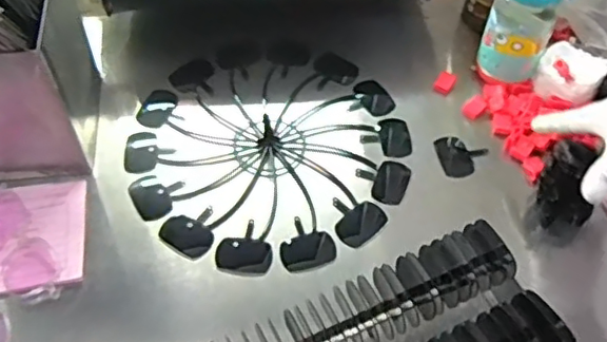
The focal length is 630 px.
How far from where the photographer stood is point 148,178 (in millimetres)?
725

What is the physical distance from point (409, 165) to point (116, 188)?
1.112 feet

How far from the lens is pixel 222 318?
65.6 centimetres

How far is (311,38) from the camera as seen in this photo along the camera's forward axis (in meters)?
0.838

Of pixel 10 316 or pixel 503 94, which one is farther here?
pixel 503 94

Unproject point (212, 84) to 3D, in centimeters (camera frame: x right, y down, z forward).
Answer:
(-11.8, -11.2, 80.7)

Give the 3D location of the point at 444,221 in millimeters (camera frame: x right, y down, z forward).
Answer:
(158, 56, 710)

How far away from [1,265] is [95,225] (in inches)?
3.87

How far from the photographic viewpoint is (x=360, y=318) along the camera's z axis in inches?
21.89

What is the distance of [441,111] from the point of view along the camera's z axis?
0.780m

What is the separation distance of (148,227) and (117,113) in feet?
0.631

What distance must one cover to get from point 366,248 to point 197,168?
0.217 m

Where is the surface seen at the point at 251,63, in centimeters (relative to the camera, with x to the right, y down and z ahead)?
(-7.0, -14.4, 83.5)

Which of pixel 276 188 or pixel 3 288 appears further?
pixel 276 188

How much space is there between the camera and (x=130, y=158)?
74.2cm

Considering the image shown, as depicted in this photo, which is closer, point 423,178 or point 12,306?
point 12,306

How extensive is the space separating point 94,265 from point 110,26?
0.348 meters

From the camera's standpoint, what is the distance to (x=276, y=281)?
25.60 inches

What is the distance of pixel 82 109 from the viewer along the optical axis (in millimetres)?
725

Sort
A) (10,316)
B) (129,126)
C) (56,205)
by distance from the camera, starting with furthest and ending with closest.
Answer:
(129,126)
(56,205)
(10,316)

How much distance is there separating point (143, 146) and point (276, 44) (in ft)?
0.740

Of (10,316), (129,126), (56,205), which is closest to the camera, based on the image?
(10,316)

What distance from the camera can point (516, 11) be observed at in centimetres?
71.2
